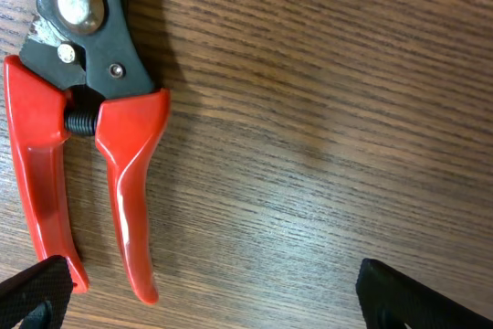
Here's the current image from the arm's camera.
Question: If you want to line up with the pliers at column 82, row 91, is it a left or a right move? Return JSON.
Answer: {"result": "left"}

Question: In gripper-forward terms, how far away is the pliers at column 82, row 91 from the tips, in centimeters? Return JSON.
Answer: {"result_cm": 2.5}

